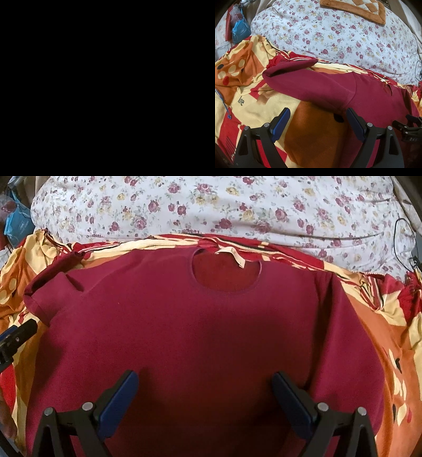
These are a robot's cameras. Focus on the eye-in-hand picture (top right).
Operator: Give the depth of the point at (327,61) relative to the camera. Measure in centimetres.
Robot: I'd say 35 centimetres.
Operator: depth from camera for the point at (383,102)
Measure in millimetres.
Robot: It's 174 millimetres away.
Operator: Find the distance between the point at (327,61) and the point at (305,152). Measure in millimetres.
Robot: Estimated: 344 millimetres.
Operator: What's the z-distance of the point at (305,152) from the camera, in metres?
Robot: Roughly 0.09 metres.
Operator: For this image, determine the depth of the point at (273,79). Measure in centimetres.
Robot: The camera is 19 centimetres from the point at (273,79).
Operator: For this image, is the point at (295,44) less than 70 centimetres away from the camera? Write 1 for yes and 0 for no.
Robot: 1
